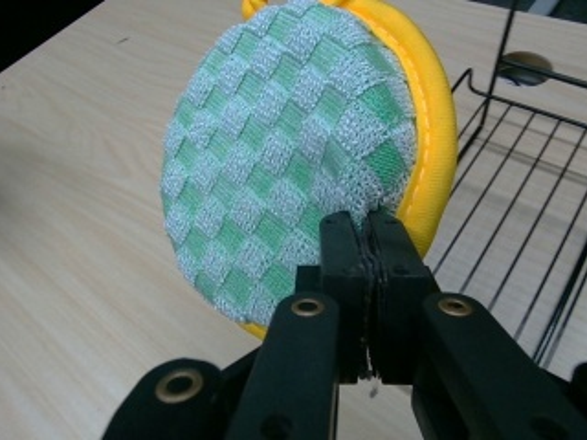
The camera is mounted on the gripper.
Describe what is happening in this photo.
A black gripper is pinching the edge of a round fabric pad with a green and pale checkered pattern and yellow trim. The pad is held above a light wood-grain surface. A black wire rack stands to the right.
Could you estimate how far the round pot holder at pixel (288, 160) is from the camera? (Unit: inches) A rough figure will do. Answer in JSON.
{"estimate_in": 5}
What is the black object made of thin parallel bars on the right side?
A wire rack or basket
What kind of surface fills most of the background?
A light wood-grain tabletop
